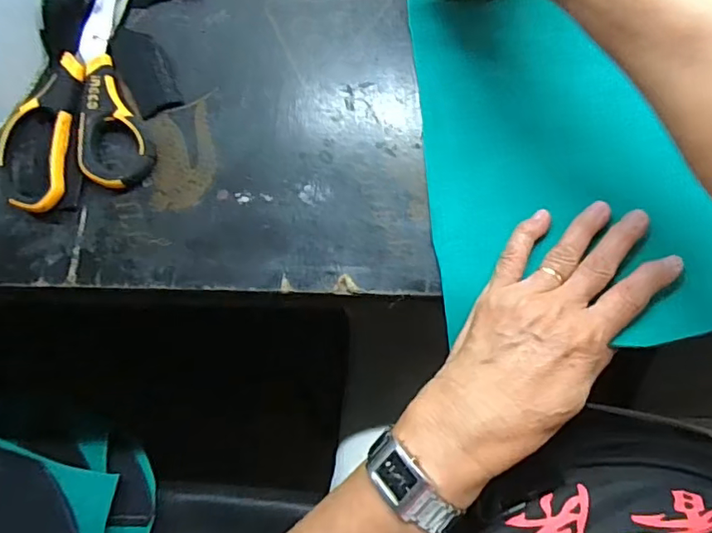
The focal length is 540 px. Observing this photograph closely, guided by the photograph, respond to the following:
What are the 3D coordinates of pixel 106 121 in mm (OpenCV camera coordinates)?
(-158, -96, 370)

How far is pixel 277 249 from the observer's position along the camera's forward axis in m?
0.355

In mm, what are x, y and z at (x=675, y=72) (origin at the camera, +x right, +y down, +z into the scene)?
(143, -87, 217)

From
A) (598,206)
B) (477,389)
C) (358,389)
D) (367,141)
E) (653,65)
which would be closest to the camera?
(653,65)

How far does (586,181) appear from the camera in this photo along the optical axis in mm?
324

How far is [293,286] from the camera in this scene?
346mm

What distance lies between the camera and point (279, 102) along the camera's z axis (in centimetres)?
37.0

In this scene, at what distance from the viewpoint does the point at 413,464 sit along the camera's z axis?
278 millimetres

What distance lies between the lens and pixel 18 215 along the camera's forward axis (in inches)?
14.89

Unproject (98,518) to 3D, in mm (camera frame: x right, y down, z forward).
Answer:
(-221, 218, 545)

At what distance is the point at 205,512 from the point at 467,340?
37.7 centimetres

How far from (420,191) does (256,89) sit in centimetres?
13.4

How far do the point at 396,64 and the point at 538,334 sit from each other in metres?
0.204

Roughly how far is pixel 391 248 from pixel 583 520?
181mm

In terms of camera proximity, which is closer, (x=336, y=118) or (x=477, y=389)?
(x=477, y=389)

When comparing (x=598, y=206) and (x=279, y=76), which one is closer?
(x=598, y=206)

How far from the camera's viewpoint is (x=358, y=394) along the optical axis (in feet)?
1.823

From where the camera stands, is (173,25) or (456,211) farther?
(173,25)

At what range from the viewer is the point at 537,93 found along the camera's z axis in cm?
33.3

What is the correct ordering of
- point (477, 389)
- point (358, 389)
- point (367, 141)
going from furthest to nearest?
point (358, 389)
point (367, 141)
point (477, 389)

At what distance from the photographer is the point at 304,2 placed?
1.236 feet

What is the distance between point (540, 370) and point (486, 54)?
209 millimetres

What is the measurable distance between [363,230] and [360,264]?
0.070 feet
